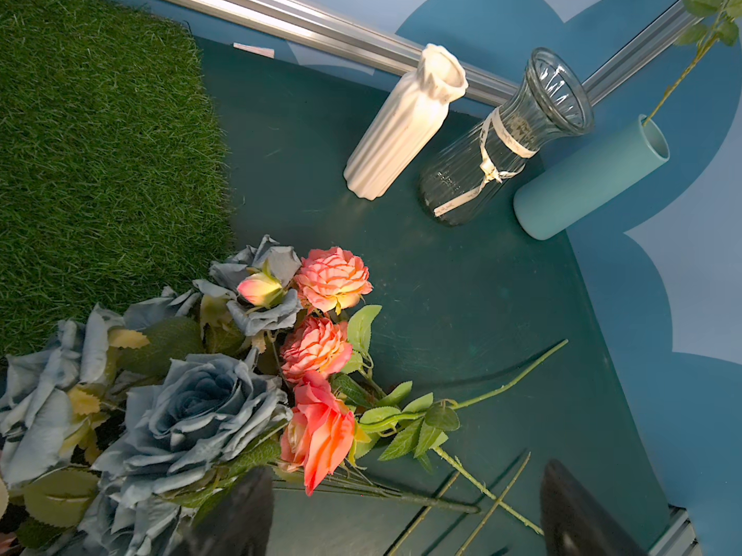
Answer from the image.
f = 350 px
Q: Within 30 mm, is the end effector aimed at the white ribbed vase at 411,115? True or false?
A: false
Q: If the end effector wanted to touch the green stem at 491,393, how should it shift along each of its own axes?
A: Shift 108 mm right, 243 mm down and 267 mm forward.
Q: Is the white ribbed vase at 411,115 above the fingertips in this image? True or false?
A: True.
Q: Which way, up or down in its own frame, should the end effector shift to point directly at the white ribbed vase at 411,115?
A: You'd move up.
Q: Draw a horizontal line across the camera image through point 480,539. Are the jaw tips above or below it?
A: In the camera image, the jaw tips are above point 480,539.
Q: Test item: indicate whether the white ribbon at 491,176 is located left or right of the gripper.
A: right
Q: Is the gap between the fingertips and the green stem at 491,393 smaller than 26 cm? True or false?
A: false
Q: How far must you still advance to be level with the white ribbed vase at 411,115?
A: 295 mm or so.
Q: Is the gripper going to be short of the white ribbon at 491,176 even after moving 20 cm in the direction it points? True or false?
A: true
